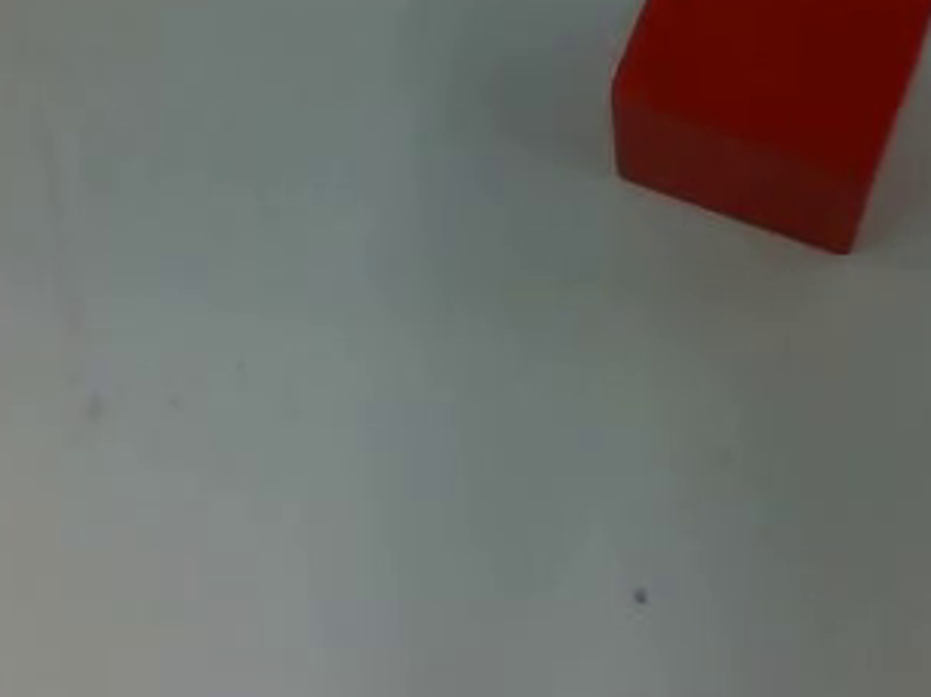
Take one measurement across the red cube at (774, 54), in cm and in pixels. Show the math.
True size ≈ 5.0 cm
Edges: (639, 7), (906, 101)
Size in the image = sqrt((906 - 639)^2 + (101 - 7)^2) = 283 px
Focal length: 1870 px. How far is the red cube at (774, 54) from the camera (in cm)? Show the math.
Distance = focal length * true size / size in the image = 1870 * 5.0 / 283 = 33.0 cm
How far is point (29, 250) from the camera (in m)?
0.376
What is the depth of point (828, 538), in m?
0.356
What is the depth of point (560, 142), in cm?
37.9
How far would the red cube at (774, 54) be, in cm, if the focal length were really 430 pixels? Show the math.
Distance = focal length * true size / size in the image = 430 * 5.0 / 283 = 7.6 cm
